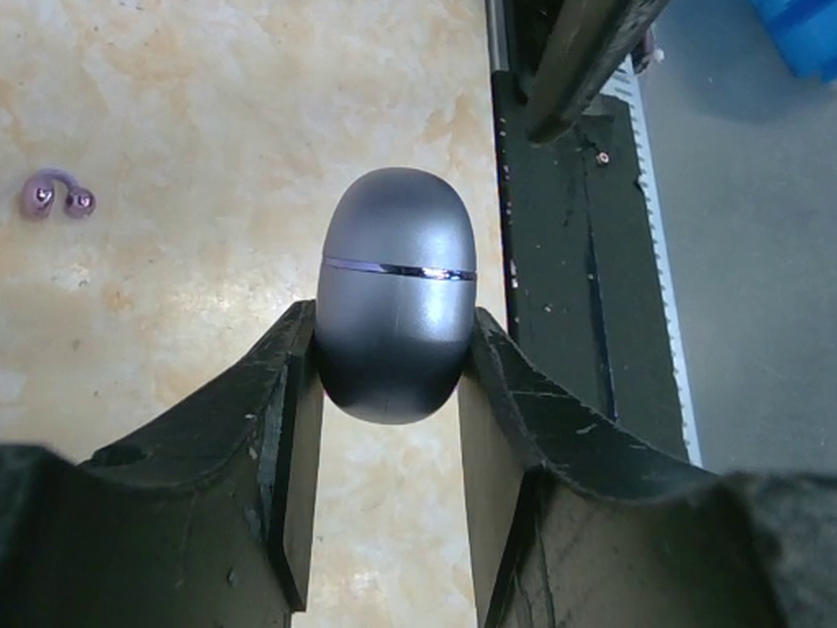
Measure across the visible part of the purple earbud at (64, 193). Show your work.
Actual span ≈ 2.8 cm
Edges: (22, 193), (90, 193)
Span in pixels = 90 − 22 = 68 px
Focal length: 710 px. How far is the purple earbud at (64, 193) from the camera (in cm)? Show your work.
Distance from the camera = focal length × actual span / span in pixels = 710 × 2.8 / 68 = 29.2 cm
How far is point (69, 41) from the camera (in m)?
0.345
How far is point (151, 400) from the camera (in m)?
0.302
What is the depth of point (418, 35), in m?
0.454
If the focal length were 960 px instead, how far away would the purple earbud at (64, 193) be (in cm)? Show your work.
Distance from the camera = focal length × actual span / span in pixels = 960 × 2.8 / 68 = 39.5 cm
